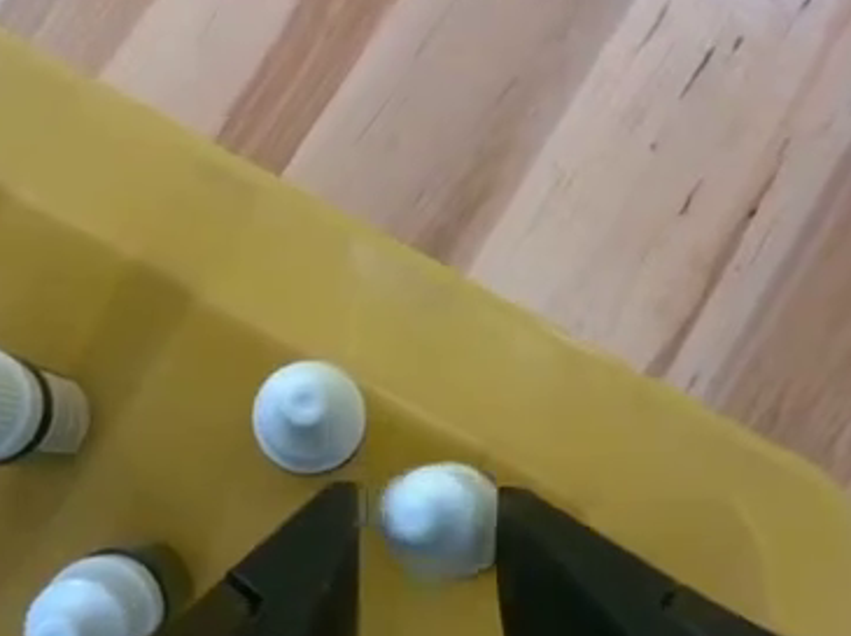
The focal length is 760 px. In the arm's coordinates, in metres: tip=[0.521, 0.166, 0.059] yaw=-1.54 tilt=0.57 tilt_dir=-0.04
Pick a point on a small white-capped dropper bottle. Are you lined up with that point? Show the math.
Small white-capped dropper bottle: pixel (434, 520)
Spot straight below the gripper: (434, 527)
Gap right in the image ≈ 0.001 m
Gap up in the image ≈ 0.001 m
Image right, in the arm's axes = (cos(yaw), sin(yaw)) = (cos(-1.54), sin(-1.54)) = (0.031, -1.000)
Image up, in the arm's axes = (-sin(yaw), cos(yaw)) = (1.000, 0.031)
Move = gap right * image right + gap up * image up = 0.001 * (0.031, -1.000) + 0.001 * (1.000, 0.031) = (0.001, -0.001) m
Goal = tip + move = (0.521, 0.166) + (0.001, -0.001) = (0.522, 0.165) m
Length of the move = sqrt(0.001^2 + (-0.001)^2) = 0.001 m
Lined up (within 0.02 m)? 0.001 < 0.02, so yes
